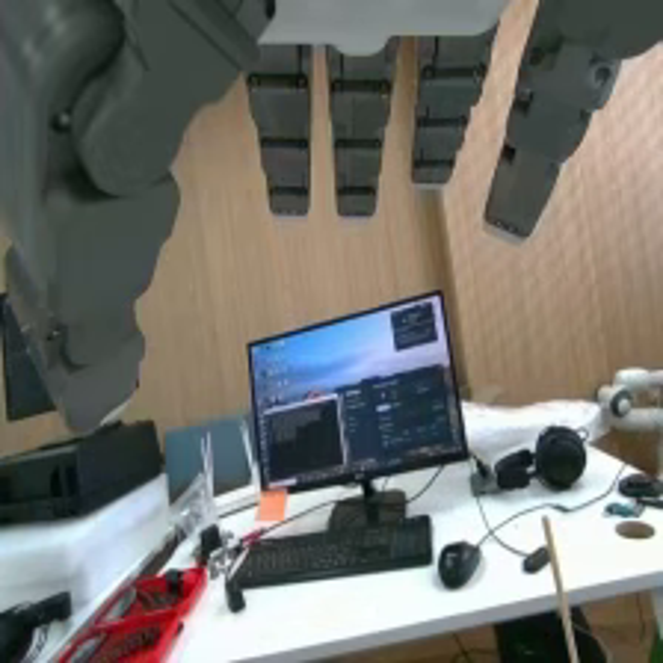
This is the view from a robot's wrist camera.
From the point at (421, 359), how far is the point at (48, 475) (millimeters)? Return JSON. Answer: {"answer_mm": 999}
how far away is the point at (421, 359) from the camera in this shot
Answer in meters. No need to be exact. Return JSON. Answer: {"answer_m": 1.01}
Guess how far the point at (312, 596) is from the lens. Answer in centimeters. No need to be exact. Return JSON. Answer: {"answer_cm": 78}
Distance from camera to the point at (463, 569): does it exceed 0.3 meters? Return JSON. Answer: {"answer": true}
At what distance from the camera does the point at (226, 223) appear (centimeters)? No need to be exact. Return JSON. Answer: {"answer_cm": 286}
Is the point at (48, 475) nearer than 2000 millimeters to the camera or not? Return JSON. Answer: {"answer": true}
